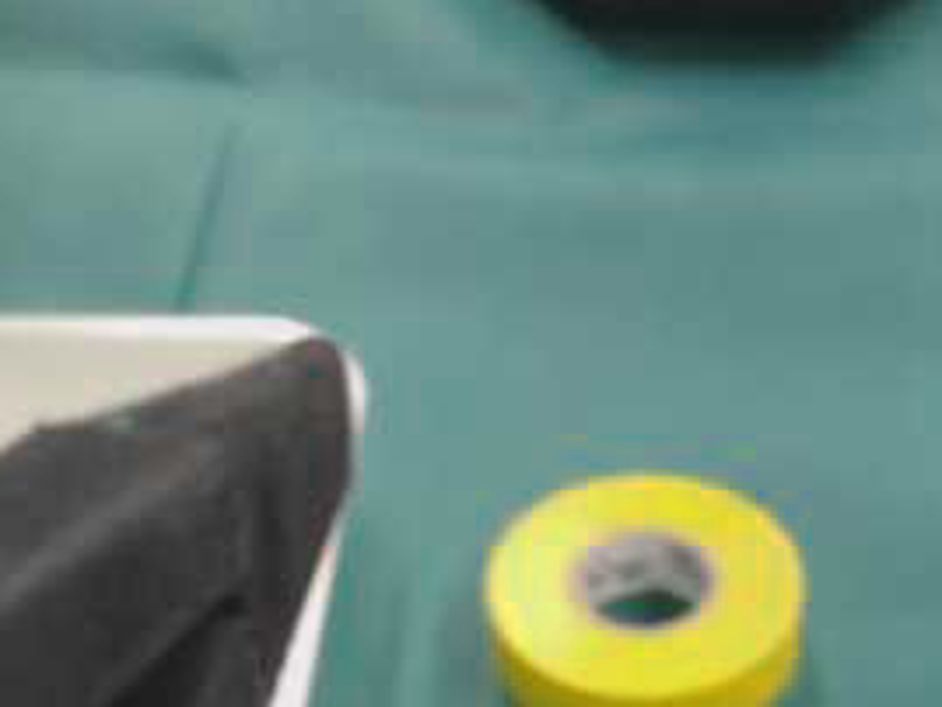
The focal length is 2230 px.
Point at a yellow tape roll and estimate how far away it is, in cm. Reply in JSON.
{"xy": [642, 600], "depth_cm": 54.5}
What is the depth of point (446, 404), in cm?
60.4
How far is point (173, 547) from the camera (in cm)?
12.0
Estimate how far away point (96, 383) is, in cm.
56.3
